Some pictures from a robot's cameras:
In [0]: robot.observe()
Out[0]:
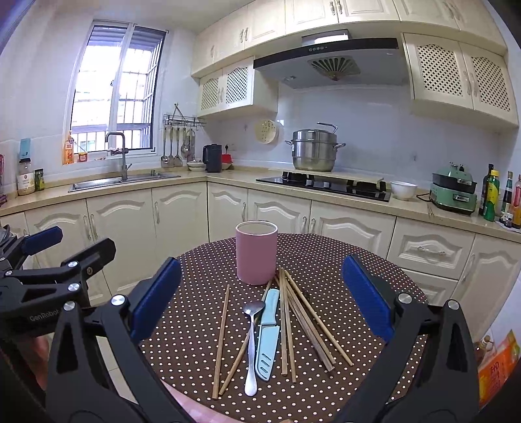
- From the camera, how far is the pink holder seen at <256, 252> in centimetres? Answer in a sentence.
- The range from the camera to the pink holder seen at <256, 252> is 35 cm.
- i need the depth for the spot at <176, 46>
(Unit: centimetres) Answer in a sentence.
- From where the picture was taken, the spot at <176, 46> is about 138 cm away.
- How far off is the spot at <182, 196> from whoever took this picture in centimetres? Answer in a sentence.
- Looking through the camera, the spot at <182, 196> is about 124 cm away.
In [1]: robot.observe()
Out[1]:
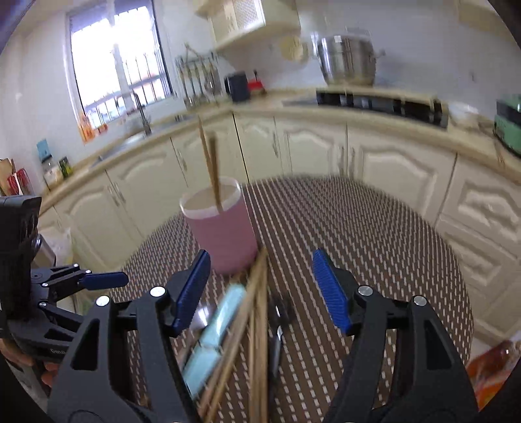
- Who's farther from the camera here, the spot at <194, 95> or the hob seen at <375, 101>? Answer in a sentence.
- From the camera's viewpoint, the farther of the spot at <194, 95> and the hob seen at <375, 101> is the spot at <194, 95>.
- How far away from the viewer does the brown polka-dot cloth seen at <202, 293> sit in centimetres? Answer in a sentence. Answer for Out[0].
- From the lens, the brown polka-dot cloth seen at <202, 293> is about 32 cm away.
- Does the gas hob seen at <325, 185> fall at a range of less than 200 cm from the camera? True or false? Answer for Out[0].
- true
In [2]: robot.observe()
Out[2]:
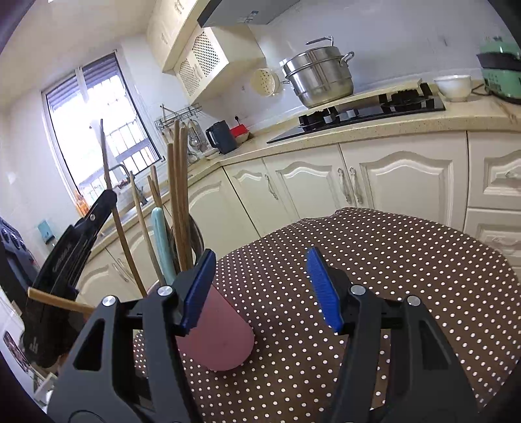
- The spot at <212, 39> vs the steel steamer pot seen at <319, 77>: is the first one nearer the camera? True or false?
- false
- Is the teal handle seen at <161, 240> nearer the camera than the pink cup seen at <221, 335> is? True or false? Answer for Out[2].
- false
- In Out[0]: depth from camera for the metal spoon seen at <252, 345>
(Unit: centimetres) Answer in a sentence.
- The estimated depth of the metal spoon seen at <252, 345> from the camera is 21 cm.
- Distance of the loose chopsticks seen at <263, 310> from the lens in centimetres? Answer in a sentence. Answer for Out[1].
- The loose chopsticks seen at <263, 310> are at a depth of 21 cm.
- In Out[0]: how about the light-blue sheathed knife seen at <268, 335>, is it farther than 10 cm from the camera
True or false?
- true
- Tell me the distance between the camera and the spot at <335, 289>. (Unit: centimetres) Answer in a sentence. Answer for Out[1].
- Seen from the camera, the spot at <335, 289> lies at a depth of 8 cm.
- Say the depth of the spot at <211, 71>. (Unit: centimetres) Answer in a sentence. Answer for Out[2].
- The camera is separated from the spot at <211, 71> by 113 cm.
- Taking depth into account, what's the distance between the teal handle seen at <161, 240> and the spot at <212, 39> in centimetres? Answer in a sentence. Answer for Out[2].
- The actual distance between the teal handle seen at <161, 240> and the spot at <212, 39> is close to 130 cm.
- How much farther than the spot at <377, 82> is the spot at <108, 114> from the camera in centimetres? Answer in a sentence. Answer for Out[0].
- The extra depth of the spot at <108, 114> over the spot at <377, 82> is 18 cm.
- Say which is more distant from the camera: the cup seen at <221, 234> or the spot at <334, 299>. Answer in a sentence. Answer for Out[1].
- Of the cup seen at <221, 234> and the spot at <334, 299>, the camera is farther from the cup seen at <221, 234>.
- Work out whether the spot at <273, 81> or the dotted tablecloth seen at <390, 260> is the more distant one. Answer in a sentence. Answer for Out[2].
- Of the two, the spot at <273, 81> and the dotted tablecloth seen at <390, 260>, the farther is the spot at <273, 81>.
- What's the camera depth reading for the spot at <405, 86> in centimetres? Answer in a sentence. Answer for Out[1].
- The camera sees the spot at <405, 86> at a depth of 72 cm.
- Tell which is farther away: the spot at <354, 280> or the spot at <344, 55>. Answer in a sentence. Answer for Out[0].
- Comparing the spot at <354, 280> with the spot at <344, 55>, the object at greater depth is the spot at <344, 55>.
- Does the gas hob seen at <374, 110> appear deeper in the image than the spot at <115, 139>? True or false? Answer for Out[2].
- false
